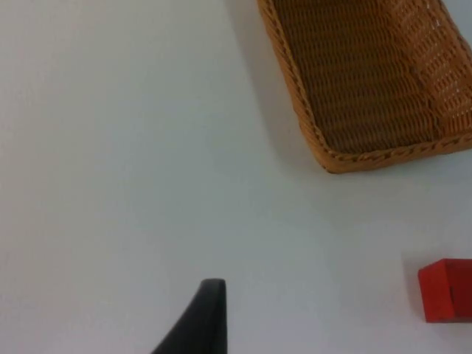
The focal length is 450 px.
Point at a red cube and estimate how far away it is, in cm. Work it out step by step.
Position in the image: (446, 289)
Edges: (444, 259), (444, 321)
Size in pixels = 321 - 259 = 62 px
Real size ≈ 5.2 cm
Distance = focal length × real size / size in pixels = 450 × 5.2 / 62 = 37.7 cm
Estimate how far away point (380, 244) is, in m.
0.436
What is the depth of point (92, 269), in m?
0.397
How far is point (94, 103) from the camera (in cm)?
46.4
